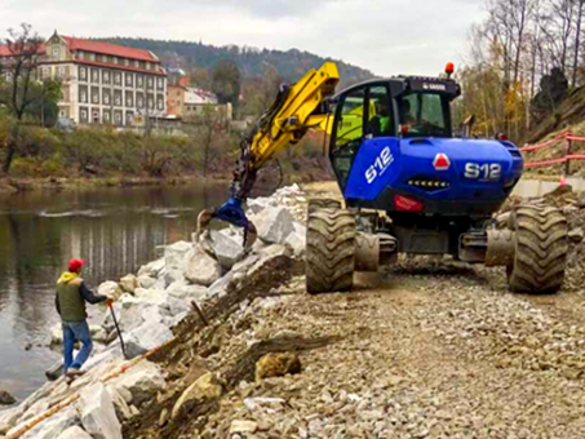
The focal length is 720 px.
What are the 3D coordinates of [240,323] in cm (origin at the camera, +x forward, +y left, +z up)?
(778, 56, -113)

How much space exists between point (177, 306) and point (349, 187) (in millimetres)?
3085

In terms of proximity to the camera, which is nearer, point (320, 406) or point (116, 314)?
point (320, 406)

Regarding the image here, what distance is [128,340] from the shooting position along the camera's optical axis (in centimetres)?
894

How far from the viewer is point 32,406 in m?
9.01

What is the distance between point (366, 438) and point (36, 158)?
60.4 metres

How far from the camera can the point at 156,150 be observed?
223ft

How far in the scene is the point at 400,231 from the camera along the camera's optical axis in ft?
28.7

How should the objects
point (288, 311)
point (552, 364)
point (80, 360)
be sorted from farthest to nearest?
point (80, 360)
point (288, 311)
point (552, 364)

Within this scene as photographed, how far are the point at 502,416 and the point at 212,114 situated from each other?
71160 millimetres

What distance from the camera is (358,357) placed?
5728 mm

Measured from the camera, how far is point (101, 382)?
7.57 m

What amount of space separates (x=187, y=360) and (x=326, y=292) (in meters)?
1.72

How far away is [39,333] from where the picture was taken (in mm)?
13879

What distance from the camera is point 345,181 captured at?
9383 mm

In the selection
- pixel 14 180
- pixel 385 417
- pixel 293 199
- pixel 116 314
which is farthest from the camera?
pixel 14 180

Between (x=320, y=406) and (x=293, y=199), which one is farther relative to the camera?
(x=293, y=199)

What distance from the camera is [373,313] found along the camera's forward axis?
7.04 m

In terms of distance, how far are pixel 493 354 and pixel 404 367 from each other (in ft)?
2.61

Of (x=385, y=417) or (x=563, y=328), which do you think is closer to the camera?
(x=385, y=417)

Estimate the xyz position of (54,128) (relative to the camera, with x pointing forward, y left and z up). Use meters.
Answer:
(68.99, 22.99, 8.81)

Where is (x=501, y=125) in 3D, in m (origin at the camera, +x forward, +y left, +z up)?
(37.67, -10.85, 4.86)

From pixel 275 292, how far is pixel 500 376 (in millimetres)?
4133
